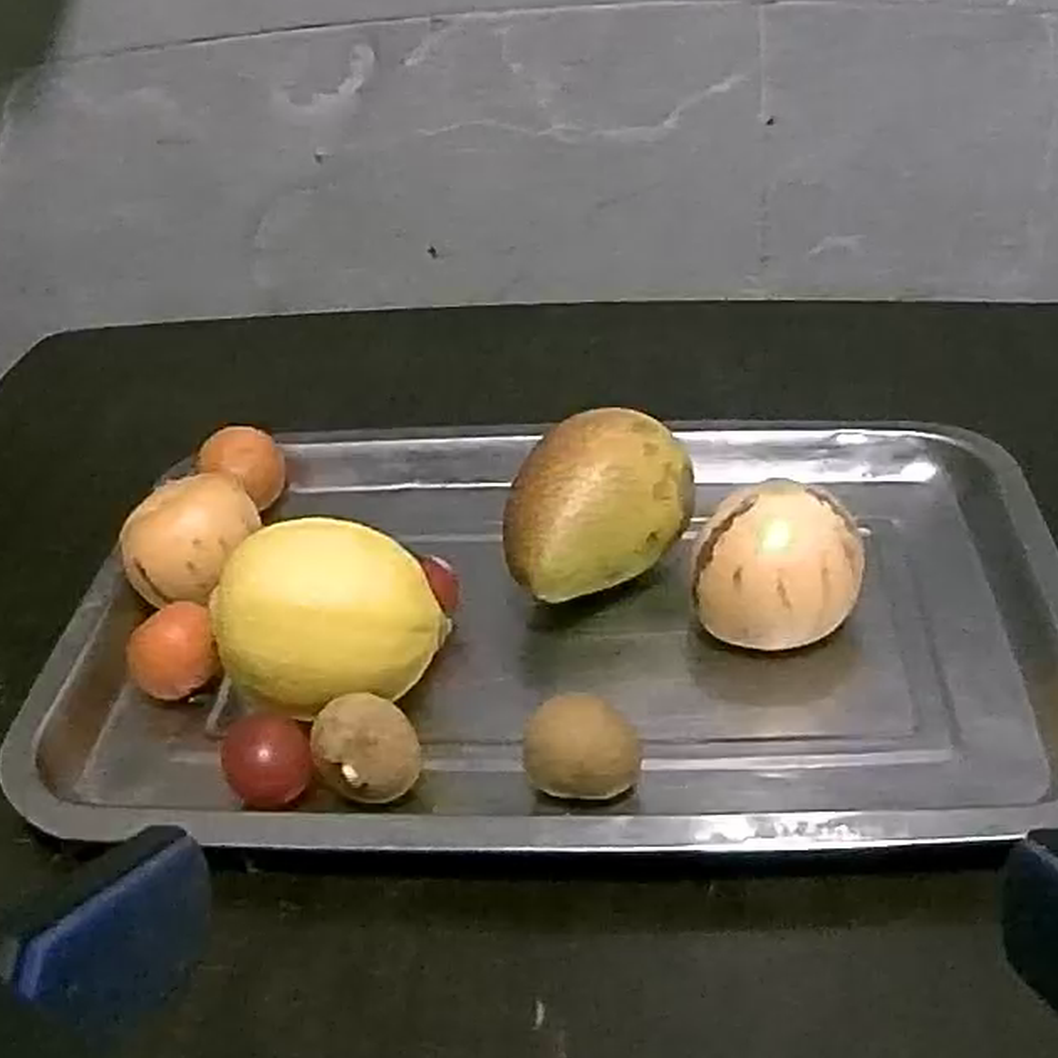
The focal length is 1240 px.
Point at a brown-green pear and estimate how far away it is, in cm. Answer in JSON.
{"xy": [597, 503], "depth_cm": 35.9}
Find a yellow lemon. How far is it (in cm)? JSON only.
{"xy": [321, 612], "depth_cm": 31.3}
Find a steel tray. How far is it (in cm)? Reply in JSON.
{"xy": [1028, 698], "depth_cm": 32.8}
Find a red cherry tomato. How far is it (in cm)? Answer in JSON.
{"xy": [267, 762], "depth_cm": 30.3}
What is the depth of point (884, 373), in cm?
50.3
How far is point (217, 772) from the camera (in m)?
0.33
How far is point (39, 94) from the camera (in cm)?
54.5
